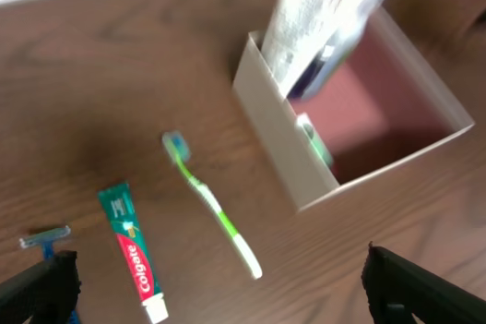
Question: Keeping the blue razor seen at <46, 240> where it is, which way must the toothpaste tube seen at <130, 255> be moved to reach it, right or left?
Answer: Left.

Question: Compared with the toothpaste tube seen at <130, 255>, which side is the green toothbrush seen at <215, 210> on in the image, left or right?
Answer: Right.

